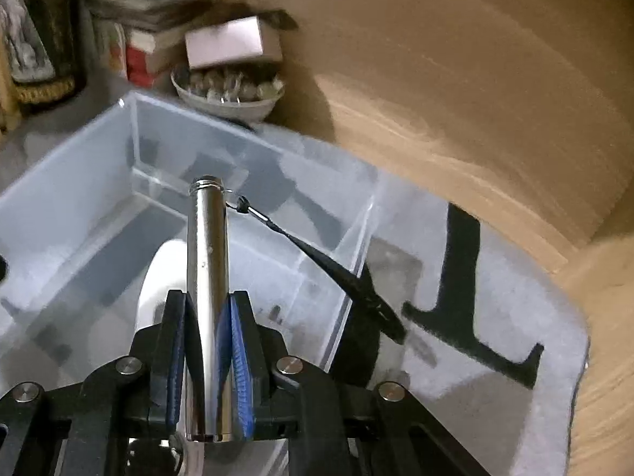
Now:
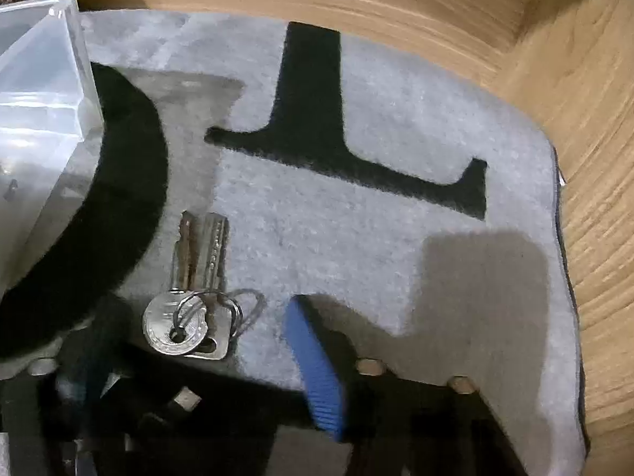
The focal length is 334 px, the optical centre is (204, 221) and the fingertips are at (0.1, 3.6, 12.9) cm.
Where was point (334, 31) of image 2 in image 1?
[476, 220]
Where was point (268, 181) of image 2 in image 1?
[432, 352]
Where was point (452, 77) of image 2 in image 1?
[541, 276]
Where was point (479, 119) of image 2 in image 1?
[549, 315]
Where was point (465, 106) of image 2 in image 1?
[543, 304]
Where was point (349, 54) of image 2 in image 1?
[484, 249]
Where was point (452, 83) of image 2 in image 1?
[540, 285]
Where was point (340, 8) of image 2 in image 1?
[481, 195]
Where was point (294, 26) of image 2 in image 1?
[452, 211]
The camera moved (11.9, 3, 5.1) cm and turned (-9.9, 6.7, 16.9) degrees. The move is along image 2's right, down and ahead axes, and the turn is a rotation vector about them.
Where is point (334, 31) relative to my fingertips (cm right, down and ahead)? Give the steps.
In image 1: (476, 220)
Lens distortion: too large to triangulate
Depth by eye ≈ 21.3 cm
Right of the camera ≈ 10.0 cm
Down from the camera ≈ -14.6 cm
Offset = (right, down, depth) − fingertips = (10.0, -14.6, 21.3) − (0.1, 3.6, 12.9) = (9.9, -18.2, 8.4) cm
Between the fingers? no
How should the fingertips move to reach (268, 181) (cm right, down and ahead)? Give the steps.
In image 1: (432, 352)
Lens distortion: too large to triangulate
Depth by eye ≈ 15.1 cm
Right of the camera = (x − centre x) × depth / focal length = (268 − 204) × 15.1 / 334 = 2.9 cm
Down from the camera = (y − centre y) × depth / focal length = (181 − 221) × 15.1 / 334 = -1.8 cm
Offset = (right, down, depth) − fingertips = (2.9, -1.8, 15.1) − (0.1, 3.6, 12.9) = (2.8, -5.4, 2.2) cm
Between the fingers? no
